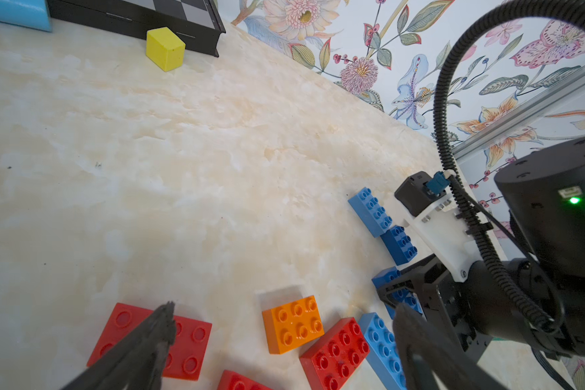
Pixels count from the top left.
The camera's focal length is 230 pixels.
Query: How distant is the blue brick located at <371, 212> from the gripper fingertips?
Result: About 25.5 centimeters.
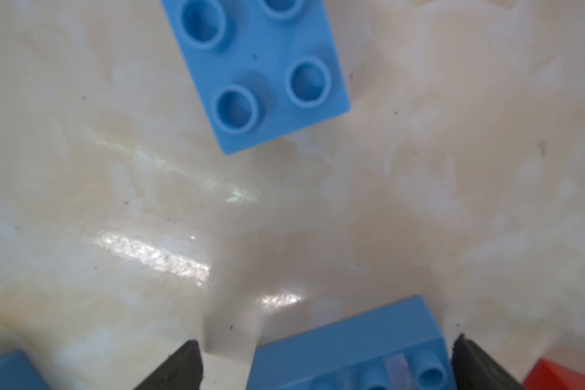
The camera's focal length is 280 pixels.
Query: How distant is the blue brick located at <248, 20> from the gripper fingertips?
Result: About 9.7 centimeters.
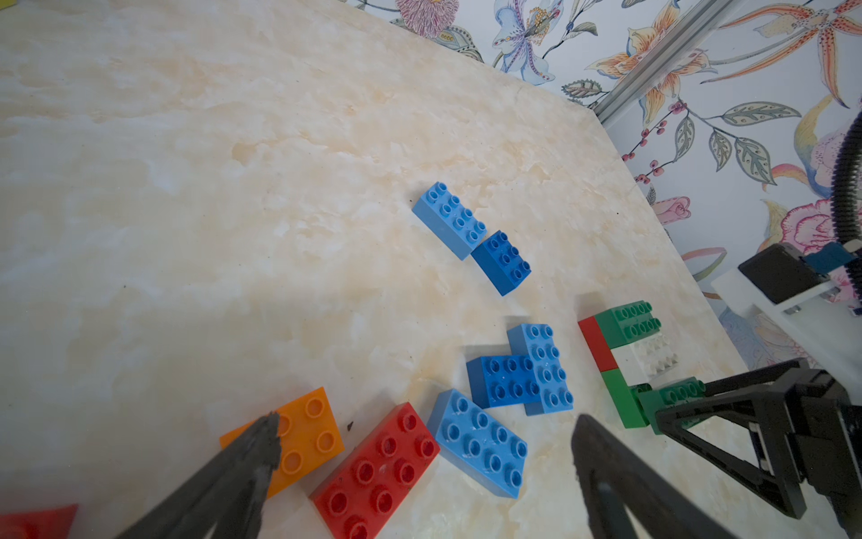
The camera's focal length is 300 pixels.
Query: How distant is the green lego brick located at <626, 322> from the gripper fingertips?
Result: About 25.7 centimeters.
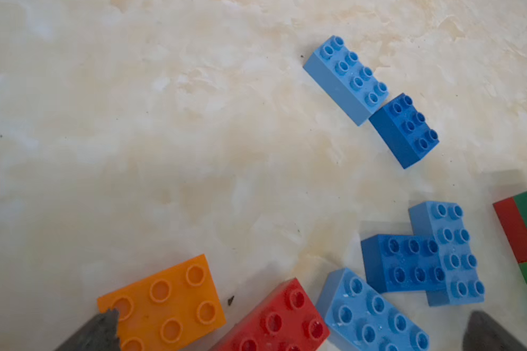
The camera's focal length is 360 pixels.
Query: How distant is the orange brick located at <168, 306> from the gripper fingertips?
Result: About 8.2 centimeters.
